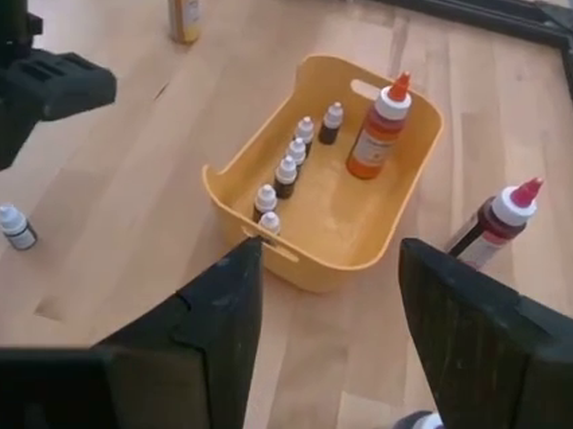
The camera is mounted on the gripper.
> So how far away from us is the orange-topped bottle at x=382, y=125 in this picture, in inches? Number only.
14.8
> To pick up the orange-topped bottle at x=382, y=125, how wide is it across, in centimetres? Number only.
3.1
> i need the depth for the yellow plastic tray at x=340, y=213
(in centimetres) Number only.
40.5
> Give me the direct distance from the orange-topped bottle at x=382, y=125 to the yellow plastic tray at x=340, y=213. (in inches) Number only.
3.5
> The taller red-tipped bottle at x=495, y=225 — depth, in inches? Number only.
13.2
